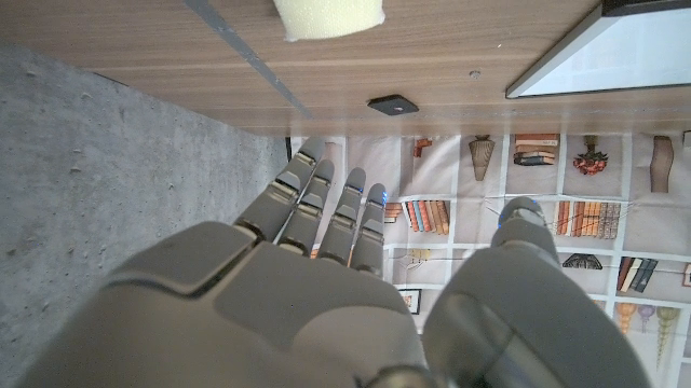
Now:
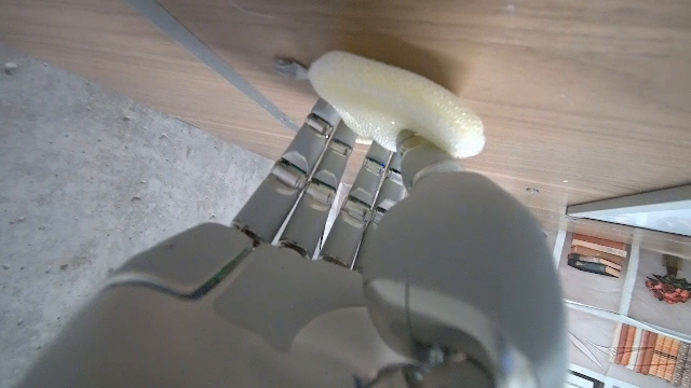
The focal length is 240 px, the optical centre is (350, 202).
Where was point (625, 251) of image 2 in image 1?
[556, 140]
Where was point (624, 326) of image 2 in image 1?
[561, 202]
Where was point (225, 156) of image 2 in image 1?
[166, 118]
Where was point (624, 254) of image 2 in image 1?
[556, 143]
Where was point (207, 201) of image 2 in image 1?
[160, 169]
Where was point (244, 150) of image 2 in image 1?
[187, 111]
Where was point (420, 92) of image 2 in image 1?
out of view
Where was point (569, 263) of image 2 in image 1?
[515, 162]
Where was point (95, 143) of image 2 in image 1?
out of view
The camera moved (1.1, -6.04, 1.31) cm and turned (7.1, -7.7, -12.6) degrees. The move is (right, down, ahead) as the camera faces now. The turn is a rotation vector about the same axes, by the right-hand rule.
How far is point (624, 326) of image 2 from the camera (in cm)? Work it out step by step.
In image 1: (561, 202)
Lens distortion: small, but non-square pixels can throw off triangulation
Depth: about 65.0 cm
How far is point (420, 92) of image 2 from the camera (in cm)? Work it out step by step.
In image 1: out of view, so can't triangulate
Depth: about 8.9 cm
